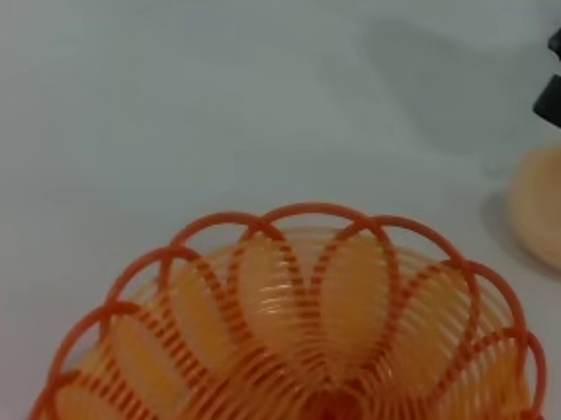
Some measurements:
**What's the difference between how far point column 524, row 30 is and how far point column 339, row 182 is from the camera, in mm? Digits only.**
121

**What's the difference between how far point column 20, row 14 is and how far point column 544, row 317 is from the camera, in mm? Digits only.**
85

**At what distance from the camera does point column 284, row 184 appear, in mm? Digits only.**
485

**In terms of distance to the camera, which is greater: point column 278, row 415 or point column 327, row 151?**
point column 327, row 151

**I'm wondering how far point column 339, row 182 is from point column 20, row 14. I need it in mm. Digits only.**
170

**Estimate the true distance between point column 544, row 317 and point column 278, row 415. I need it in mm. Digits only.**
120

